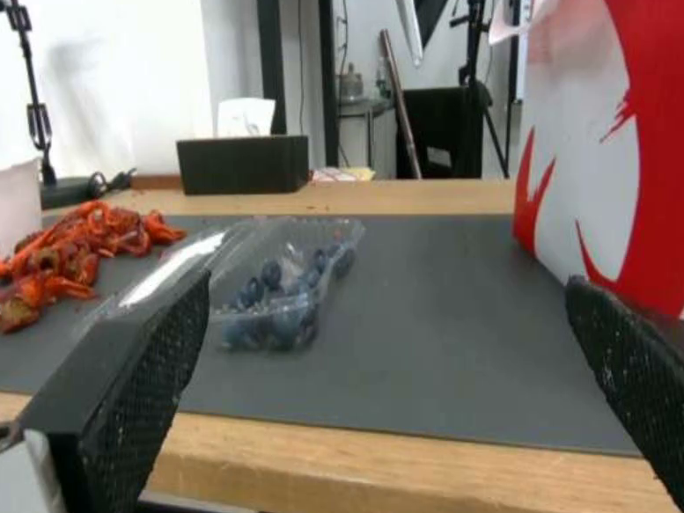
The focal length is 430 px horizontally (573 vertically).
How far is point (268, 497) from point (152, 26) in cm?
87.8

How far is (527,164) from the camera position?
0.417 m

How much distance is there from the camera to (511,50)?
2.359 meters

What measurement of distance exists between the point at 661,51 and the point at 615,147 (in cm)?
5.1

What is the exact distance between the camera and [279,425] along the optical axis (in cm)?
24.0

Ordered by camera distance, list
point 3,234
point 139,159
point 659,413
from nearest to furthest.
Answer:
point 659,413, point 3,234, point 139,159

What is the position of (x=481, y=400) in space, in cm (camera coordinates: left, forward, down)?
(-8.1, 24.7, 6.3)

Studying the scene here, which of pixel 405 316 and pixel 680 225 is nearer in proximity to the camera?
pixel 680 225

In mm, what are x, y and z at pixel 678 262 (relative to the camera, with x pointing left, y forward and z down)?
(-174, 217, 2)

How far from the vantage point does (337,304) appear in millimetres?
369

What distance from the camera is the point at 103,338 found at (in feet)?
0.295

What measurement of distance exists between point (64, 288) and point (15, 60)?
0.800m

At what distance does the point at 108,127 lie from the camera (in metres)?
0.958

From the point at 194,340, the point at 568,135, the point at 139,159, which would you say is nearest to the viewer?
the point at 194,340

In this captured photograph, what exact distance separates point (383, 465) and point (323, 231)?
27.6cm

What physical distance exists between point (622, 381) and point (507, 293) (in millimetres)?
286

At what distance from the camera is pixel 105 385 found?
7.8cm

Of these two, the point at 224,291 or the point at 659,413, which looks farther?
the point at 224,291

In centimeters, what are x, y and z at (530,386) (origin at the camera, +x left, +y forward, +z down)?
(-11.3, 25.4, 5.9)

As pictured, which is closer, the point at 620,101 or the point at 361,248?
the point at 620,101

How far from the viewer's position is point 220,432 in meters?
0.239

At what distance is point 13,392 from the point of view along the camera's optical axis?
0.286 metres

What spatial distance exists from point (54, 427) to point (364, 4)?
276.4 cm
